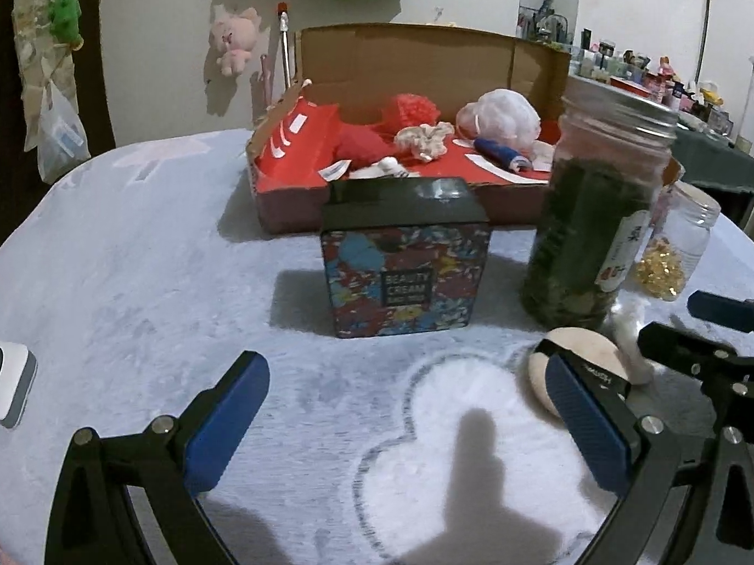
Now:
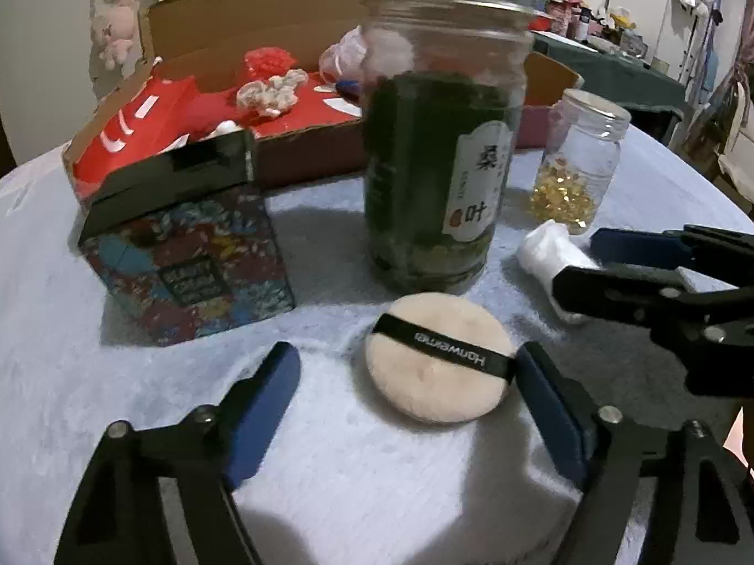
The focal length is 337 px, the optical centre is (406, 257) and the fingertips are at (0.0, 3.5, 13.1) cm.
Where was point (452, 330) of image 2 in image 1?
[591, 357]
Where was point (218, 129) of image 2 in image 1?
[381, 162]
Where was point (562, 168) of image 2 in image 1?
[666, 246]
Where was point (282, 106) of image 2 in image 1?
[434, 153]
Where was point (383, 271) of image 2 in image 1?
[534, 307]
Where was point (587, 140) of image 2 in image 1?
[686, 224]
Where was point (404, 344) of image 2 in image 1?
[559, 363]
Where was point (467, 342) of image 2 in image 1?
[601, 366]
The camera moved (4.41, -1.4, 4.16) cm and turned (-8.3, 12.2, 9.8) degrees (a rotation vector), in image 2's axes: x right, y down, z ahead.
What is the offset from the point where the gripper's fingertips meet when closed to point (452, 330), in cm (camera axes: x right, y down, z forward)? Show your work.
Same point in image 1: (591, 357)
Lens distortion: too large to triangulate
Depth by eye ≈ 11.8 cm
Right of the camera = (x - centre x) · depth / focal length = (452 - 406) · 11.8 / 337 = 1.6 cm
Down from the camera = (y - centre y) · depth / focal length = (330 - 257) · 11.8 / 337 = 2.6 cm
From the fingertips = (right, down, depth) - fingertips = (1.6, 2.6, 11.8) - (0.0, 3.5, 13.1) = (1.6, -0.9, -1.3) cm
Is that point where the fingertips would close? maybe
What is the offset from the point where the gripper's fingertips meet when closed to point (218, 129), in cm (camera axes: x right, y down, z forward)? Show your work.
Same point in image 1: (381, 162)
Lens distortion: too large to triangulate
Depth by eye ≈ 20.4 cm
Right of the camera ≈ -13.7 cm
Down from the camera ≈ -9.3 cm
From the fingertips = (right, down, depth) - fingertips = (-13.7, -9.3, 20.4) - (0.0, 3.5, 13.1) = (-13.7, -12.8, 7.3) cm
Is that point where the fingertips would close? no
